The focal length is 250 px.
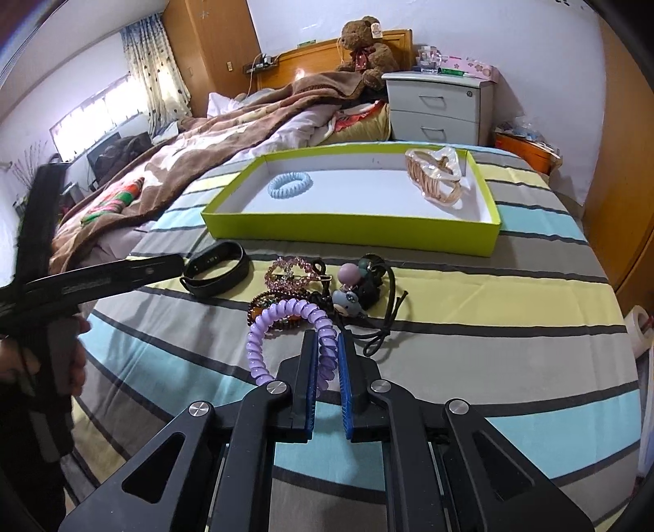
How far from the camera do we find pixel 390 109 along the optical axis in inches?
33.69

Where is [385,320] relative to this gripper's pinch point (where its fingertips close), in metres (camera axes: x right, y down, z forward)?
(0.034, -0.010, 0.013)

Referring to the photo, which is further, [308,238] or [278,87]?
[278,87]

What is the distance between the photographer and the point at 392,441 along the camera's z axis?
5.3cm

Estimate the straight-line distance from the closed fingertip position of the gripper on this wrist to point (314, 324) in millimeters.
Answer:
12

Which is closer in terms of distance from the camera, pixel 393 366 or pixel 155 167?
pixel 393 366

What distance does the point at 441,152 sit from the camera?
223mm

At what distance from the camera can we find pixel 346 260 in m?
0.197

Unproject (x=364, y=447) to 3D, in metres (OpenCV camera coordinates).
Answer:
(0.020, 0.088, 0.107)

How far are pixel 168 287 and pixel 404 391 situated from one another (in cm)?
23.6

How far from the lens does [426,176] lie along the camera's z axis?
0.207 m

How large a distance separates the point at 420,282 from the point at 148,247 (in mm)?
339

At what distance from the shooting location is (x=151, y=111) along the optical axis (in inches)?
65.39

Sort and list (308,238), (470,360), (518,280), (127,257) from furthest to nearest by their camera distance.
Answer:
(127,257) → (308,238) → (518,280) → (470,360)

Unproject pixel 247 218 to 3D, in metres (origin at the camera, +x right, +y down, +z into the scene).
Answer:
(-0.070, -0.050, 0.215)

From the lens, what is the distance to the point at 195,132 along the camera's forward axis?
4.202 feet

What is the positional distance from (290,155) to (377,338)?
0.897 ft

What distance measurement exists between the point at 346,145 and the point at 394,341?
0.245 metres

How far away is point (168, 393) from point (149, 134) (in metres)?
2.750

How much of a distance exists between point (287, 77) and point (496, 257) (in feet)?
6.752

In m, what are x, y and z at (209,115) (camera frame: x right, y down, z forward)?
(-0.940, -1.296, 1.591)

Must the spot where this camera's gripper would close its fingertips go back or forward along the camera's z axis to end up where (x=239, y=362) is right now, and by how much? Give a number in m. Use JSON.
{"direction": "forward", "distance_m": 0.024}

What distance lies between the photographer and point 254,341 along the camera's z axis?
12.8cm

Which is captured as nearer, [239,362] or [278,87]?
[239,362]

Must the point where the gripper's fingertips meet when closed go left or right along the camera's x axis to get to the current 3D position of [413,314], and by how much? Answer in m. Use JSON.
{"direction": "right", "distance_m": 0.055}

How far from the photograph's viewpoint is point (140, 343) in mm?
176

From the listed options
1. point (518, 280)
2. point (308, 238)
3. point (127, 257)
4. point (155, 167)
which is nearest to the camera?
point (518, 280)
